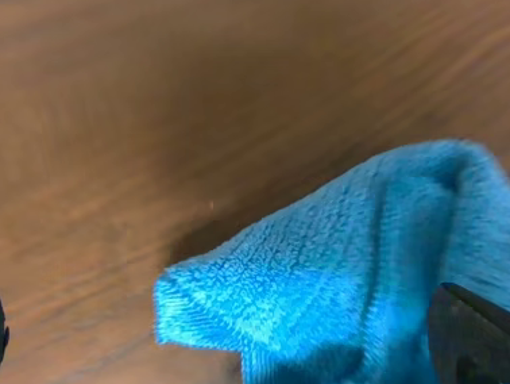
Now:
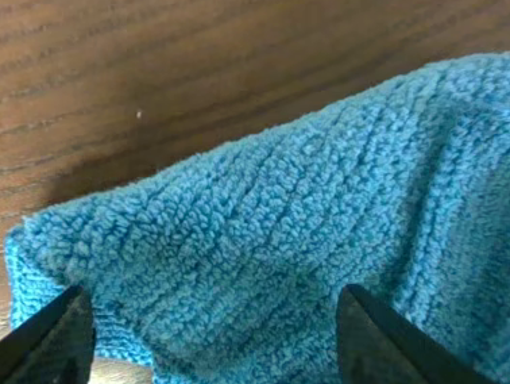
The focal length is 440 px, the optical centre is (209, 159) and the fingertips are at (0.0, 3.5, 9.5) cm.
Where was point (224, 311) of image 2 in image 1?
[280, 309]
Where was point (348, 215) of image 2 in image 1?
[339, 244]
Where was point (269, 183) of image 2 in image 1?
[292, 234]
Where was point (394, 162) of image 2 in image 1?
[359, 213]
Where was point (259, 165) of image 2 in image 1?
[286, 227]
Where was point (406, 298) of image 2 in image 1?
[382, 290]
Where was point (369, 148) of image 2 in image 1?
[342, 207]
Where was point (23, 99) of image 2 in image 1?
[148, 205]
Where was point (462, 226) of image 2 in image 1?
[402, 245]
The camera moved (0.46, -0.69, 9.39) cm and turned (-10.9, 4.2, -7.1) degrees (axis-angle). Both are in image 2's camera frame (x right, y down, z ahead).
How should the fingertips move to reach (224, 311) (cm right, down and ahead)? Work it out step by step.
Same point in image 1: (280, 309)
Lens distortion: small
With the camera's turn undone = (280, 309) rotated by (10.9, -4.2, 7.1) degrees = (232, 225)
Parallax in y = 225 − 311 = -86 px
Pixels from centre = 225 − 159 = 66 px
Depth = (focal length × move down − pixels from centre × move ahead) ÷ parallax = (440 × (-0.69) − 66 × 9.39) ÷ (-86) = (-303.6 − 619.74) ÷ (-86) = -923.34 ÷ (-86) = 10.7 cm
Right of the camera = (x − centre x) × depth ÷ focal length = (224 − 209) × 10.7 ÷ 440 = 0.4 cm
Down from the camera = (y − centre y) × depth ÷ focal length = (311 − 159) × 10.7 ÷ 440 = 3.7 cm
From the fingertips = (right, down, depth) − fingertips = (0.4, 3.7, 10.7) − (0.0, 3.5, 9.5) = (0.4, 0.2, 1.2) cm
Between the fingers? maybe
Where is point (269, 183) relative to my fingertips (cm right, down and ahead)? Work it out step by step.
Same point in image 1: (292, 234)
Lens distortion: small, but the parallax is too slight for a reliable depth
Estimated depth ≈ 10.1 cm
Right of the camera = (x − centre x) × depth ÷ focal length = (269 − 209) × 10.1 ÷ 440 = 1.4 cm
Down from the camera = (y − centre y) × depth ÷ focal length = (183 − 159) × 10.1 ÷ 440 = 0.6 cm
From the fingertips = (right, down, depth) − fingertips = (1.4, 0.6, 10.1) − (0.0, 3.5, 9.5) = (1.4, -2.9, 0.6) cm
Between the fingers? no
